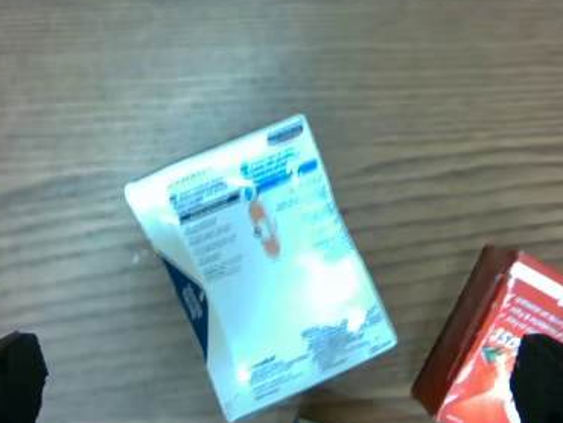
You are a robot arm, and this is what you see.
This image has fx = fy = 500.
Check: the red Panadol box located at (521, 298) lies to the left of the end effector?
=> no
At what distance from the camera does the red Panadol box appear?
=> 8.9 in
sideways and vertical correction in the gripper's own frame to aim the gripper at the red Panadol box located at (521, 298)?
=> right: 4.5 in, then down: 2.8 in
